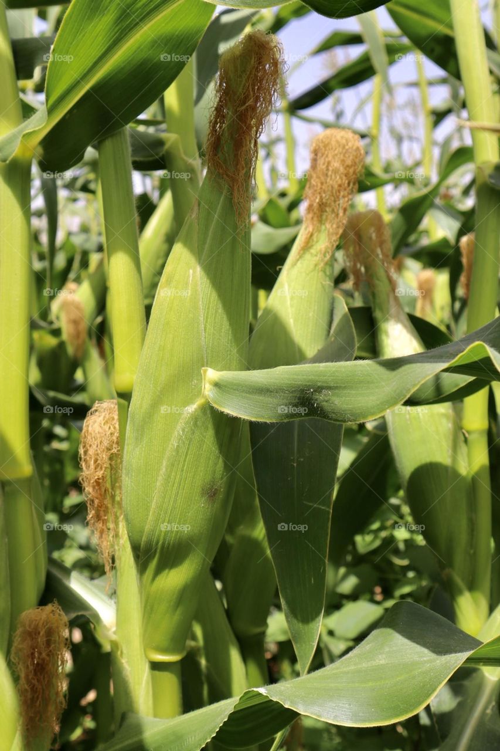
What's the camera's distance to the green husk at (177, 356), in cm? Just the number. 53.7
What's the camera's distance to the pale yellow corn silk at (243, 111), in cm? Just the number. 54.3
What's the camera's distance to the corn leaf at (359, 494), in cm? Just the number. 77.4
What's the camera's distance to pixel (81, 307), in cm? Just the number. 93.3
